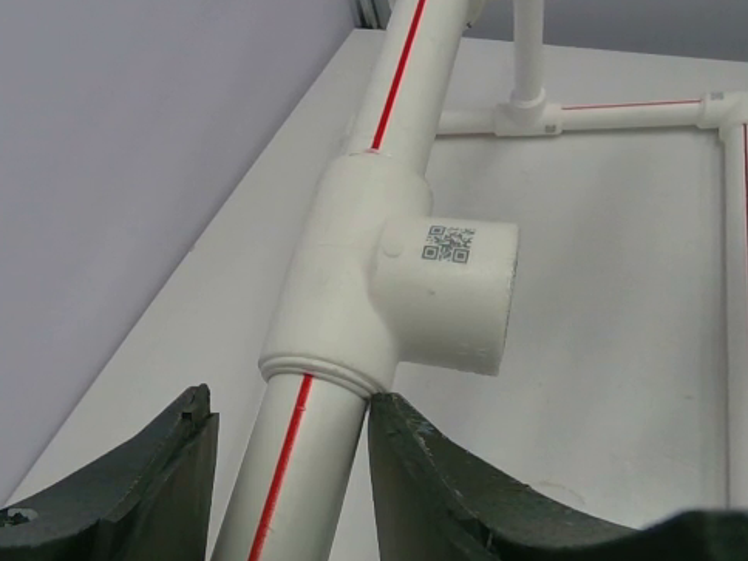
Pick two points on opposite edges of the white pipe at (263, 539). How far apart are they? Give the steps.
True size ~ 2.2 cm
Edges: (221, 528), (327, 556)
Apparent size = sqrt((327 - 221)**2 + (556 - 528)**2) = 110 px
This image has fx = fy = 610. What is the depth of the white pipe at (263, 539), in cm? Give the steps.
Depth = focal length * true size / apparent size = 610 * 2.2 / 110 = 12.2 cm
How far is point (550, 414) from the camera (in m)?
0.438
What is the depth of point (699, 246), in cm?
45.7
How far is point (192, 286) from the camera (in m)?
0.604
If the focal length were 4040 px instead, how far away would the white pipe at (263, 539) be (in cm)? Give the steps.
Depth = focal length * true size / apparent size = 4040 * 2.2 / 110 = 80.8 cm
